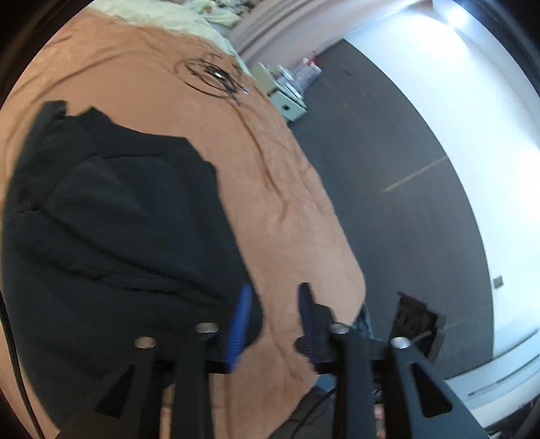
* **sensor-to-spot at (x=435, y=224) distance:** 102.4 centimeters
* **camera-nearest of the spot at (x=303, y=89) and the spot at (x=258, y=106):** the spot at (x=258, y=106)
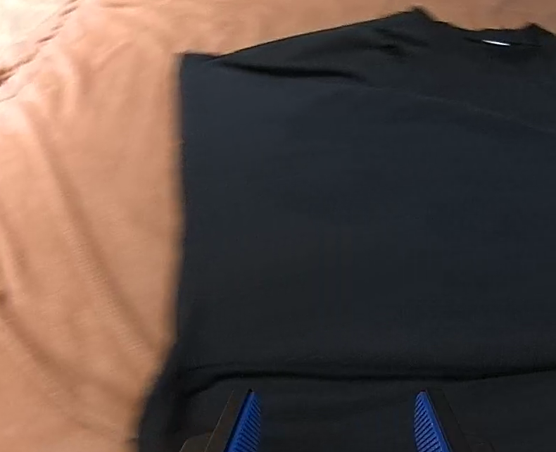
* **sensor-to-spot at (x=108, y=7) distance:** 43.8 centimeters
* **camera-nearest of the spot at (x=334, y=155) and the spot at (x=515, y=3):** the spot at (x=334, y=155)
